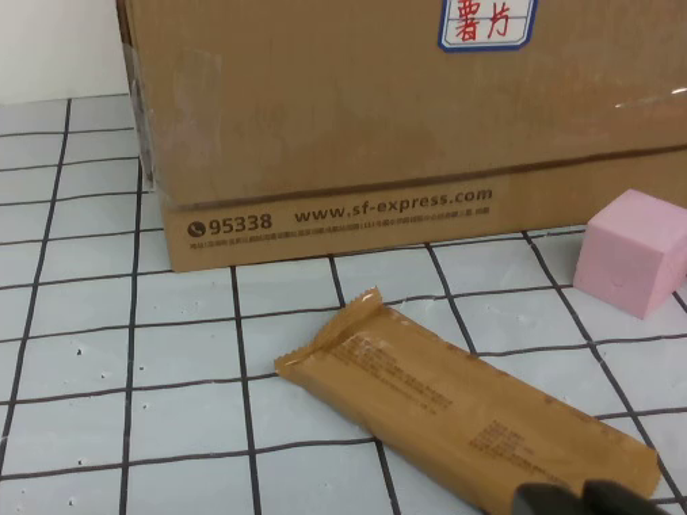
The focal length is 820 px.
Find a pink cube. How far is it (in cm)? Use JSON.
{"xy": [633, 251], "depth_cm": 34.7}
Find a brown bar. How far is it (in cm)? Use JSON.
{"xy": [457, 407], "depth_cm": 30.4}
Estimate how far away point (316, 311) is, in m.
0.378
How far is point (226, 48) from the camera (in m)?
0.323
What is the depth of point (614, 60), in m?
0.348
